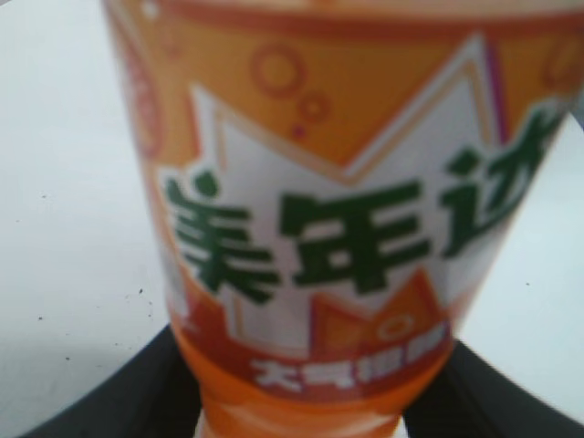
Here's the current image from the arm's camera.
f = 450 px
Q1. From point (558, 310), how far is point (48, 261) (cm)? Answer in a sentence.
A1. I'd say 24.2 centimeters.

Q2. Depth estimate for point (104, 247), please. Give it in cm. Answer in a sentence.
A2. Its depth is about 22.8 centimeters.

Q3. How far does point (7, 214) sit from point (104, 247) (cm)? Tell me briefly.
A3. 6.0 centimeters

Q4. Point (20, 94) or point (558, 310), which one's closer? Answer in a sentence.
A4. Point (558, 310) is the nearer one.

Q5. From the camera, how far is point (48, 261) (cm)? Tell me briefly.
A5. Depth: 21.9 centimeters.

Q6. How far does point (7, 214) lie from the point of view of this shot (cm)? Tell me briefly.
A6. Somewhere near 24.1 centimeters.

Q7. So is point (81, 208) further from the camera than 52 centimeters, would you say?
A7. Nope.

Q8. From this vantage point, how far off is point (78, 211) (cm)? Answer in a sentence.
A8. I'd estimate 24.7 centimeters.

